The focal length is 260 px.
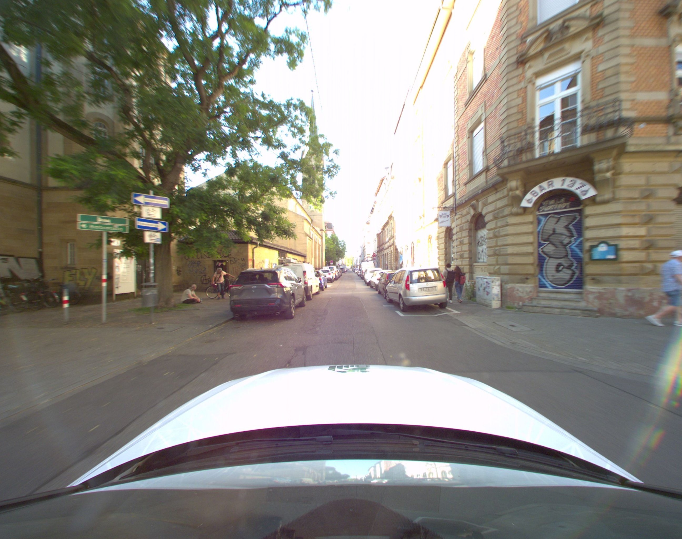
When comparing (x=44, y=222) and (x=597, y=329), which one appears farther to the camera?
(x=44, y=222)

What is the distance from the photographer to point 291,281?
8718 mm

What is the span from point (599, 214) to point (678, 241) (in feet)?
7.96

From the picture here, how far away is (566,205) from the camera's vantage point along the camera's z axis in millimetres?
8071

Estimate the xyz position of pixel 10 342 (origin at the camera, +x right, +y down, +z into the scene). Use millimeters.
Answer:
(-7305, 1609, 5560)

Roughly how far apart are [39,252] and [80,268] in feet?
6.31

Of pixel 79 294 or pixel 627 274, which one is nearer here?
pixel 627 274

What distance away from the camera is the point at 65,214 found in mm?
11450

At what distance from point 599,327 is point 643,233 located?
10.9ft

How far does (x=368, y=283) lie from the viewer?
78.0 ft

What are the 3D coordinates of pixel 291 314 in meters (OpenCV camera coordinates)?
(-1.72, 1.47, 8.13)

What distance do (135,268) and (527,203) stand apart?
55.9ft

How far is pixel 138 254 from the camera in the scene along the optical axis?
8986 mm

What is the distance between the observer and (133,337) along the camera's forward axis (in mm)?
5908

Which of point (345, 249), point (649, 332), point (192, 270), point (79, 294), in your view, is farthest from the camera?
point (345, 249)

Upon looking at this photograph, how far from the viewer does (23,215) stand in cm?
1080

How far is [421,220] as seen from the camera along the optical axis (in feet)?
65.5

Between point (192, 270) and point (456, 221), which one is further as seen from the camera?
point (192, 270)

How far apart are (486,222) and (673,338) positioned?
20.3 feet

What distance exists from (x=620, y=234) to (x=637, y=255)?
72 cm

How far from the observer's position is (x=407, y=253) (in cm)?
2638

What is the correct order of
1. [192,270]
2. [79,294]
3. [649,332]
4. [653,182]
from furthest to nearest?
[192,270], [79,294], [653,182], [649,332]

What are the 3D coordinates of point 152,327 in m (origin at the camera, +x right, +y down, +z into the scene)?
(-5.18, 1.56, 6.84)
